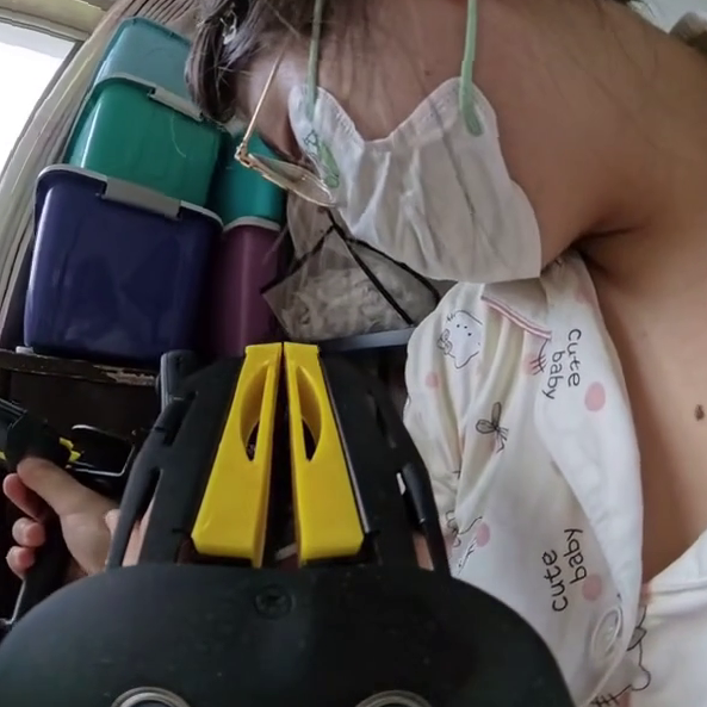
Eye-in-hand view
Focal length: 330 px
Q1. Depth of the surface at (63, 174) from the viewer? Answer in a sentence.
A1. The image puts the surface at (63, 174) at a depth of 55.6 cm.

Q2. I'm checking: the surface at (91, 410) further than 40 cm from the camera?
A2. yes

Q3. Distance of the surface at (156, 107) from the lens? Answer in a sentence.
A3. Along the camera's viewing axis, the surface at (156, 107) is 77.2 cm out.

Q4. So is the surface at (161, 171) further from the camera than 52 cm, would you say?
A4. yes

Q5. At what distance from the camera does the surface at (53, 100) appear? Answer in a sentence.
A5. Judging by eye, the surface at (53, 100) is 78.3 cm from the camera.

Q6. How far is the surface at (156, 107) to the surface at (129, 72)? Answer in a sentence.
A6. The real-world distance between the surface at (156, 107) and the surface at (129, 72) is approximately 19.0 cm.

Q7. Let me know the depth of the surface at (129, 72). Answer in a sentence.
A7. Measured from the camera, the surface at (129, 72) is 69.0 cm away.

Q8. Distance from the surface at (371, 327) to the surface at (161, 171)? Answer in a sentence.
A8. The Euclidean distance from the surface at (161, 171) to the surface at (371, 327) measures 82.8 cm.

